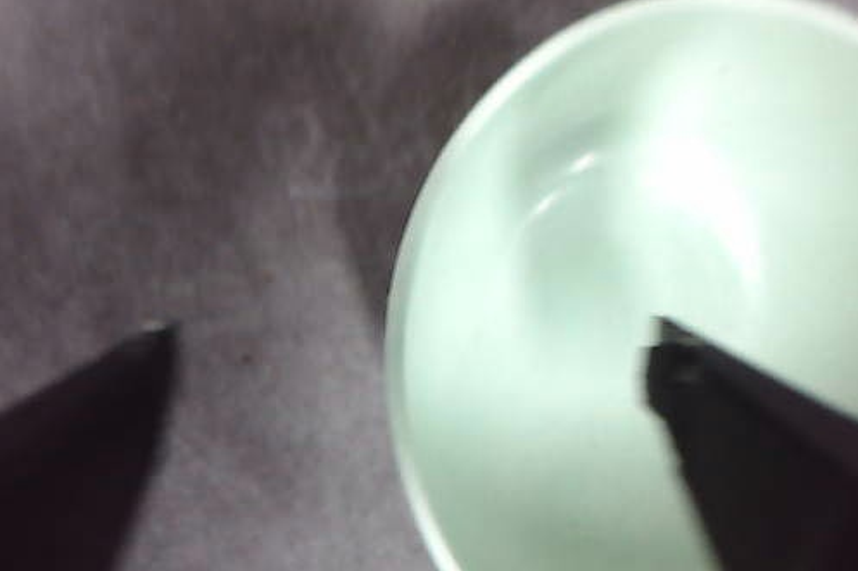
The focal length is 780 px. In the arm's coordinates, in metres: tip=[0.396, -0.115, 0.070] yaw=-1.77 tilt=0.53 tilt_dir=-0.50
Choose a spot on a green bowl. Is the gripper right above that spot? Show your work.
Green bowl: pixel (717, 159)
Spot straight below the gripper: (408, 344)
Error right in the picture ≈ 0.082 m
Error up in the picture ≈ 0.041 m
Picture right, in the arm's axes = (cos(yaw), sin(yaw)) = (cos(-1.77), sin(-1.77)) = (-0.198, -0.980)
Picture up, in the arm's axes = (-sin(yaw), cos(yaw)) = (0.980, -0.198)
Move = error right × picture right + error up × picture up = 0.082 × (-0.198, -0.980) + 0.041 × (0.980, -0.198) = (0.024, -0.088) m
Goal = tip + move = (0.396, -0.115) + (0.024, -0.088) = (0.420, -0.203) m
Length of the move = √(0.024² + (-0.088)²) = 0.091 m
Lined up (within 0.02 m)? 0.091 ≥ 0.02, so no
